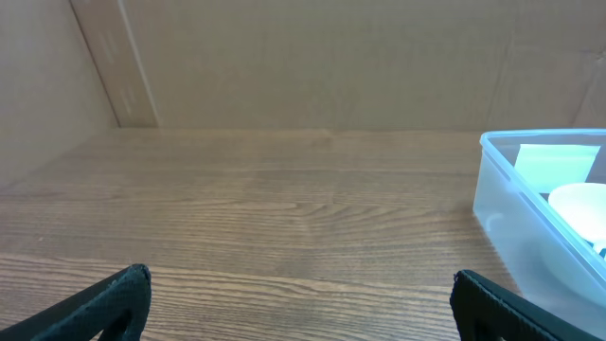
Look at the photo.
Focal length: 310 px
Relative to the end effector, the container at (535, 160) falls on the right.
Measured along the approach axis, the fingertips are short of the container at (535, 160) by 9.5 inches.
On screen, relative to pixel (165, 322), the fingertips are higher.
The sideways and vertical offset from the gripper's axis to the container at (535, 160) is 10.2 inches right and 2.6 inches down.
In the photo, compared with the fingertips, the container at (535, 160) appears higher.
